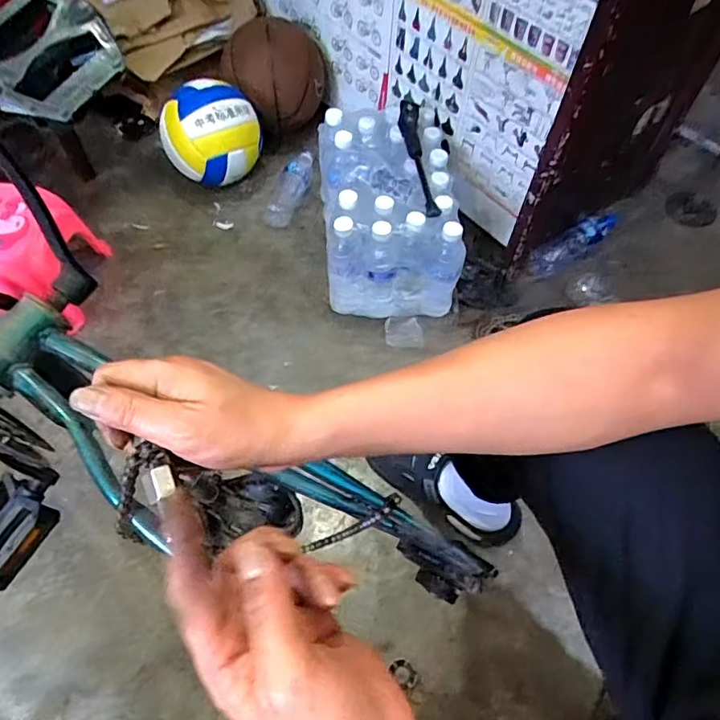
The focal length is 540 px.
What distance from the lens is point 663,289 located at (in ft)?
3.773

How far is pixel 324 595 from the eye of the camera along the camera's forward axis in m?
0.285

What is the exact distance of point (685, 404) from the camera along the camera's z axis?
32.6 cm

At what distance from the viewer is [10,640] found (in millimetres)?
773

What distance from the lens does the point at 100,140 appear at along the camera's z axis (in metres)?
1.298

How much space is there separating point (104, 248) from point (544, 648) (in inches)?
41.47

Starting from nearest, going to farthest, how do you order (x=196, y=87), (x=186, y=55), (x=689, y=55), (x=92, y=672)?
(x=92, y=672), (x=689, y=55), (x=196, y=87), (x=186, y=55)

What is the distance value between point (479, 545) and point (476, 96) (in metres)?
0.779

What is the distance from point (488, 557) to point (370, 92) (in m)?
1.003

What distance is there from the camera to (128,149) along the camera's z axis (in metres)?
1.287

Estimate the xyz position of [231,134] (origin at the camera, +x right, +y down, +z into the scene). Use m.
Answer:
(-0.254, -0.447, 1.079)

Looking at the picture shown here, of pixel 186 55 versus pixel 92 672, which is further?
pixel 186 55

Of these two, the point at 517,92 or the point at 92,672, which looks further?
the point at 517,92

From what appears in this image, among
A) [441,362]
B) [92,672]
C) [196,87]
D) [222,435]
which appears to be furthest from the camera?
[196,87]

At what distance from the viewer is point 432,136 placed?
1.029m

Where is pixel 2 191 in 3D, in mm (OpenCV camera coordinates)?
(-631, -297, 958)

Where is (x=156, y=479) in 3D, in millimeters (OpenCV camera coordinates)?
(-120, 70, 319)

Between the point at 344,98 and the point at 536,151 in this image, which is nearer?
the point at 536,151

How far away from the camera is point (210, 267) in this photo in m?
1.116

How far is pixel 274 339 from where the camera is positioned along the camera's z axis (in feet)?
3.400

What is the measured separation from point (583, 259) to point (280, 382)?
68.3cm

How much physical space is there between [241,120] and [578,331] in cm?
95.2

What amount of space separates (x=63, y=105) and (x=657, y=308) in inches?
14.98
